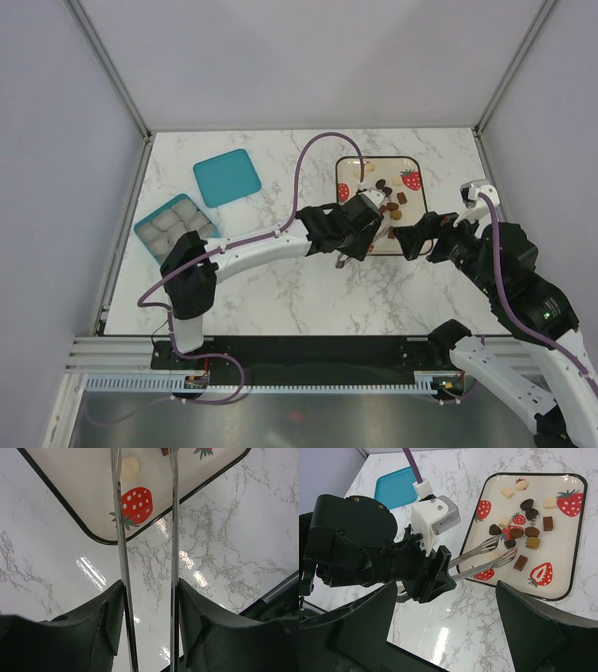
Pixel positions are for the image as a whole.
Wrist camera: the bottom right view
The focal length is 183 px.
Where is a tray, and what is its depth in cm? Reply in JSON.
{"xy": [560, 534], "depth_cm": 44.2}
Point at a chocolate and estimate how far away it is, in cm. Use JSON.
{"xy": [548, 523], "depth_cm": 44.8}
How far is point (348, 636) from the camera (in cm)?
7.7
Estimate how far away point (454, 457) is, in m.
0.676
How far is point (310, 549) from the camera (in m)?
0.160
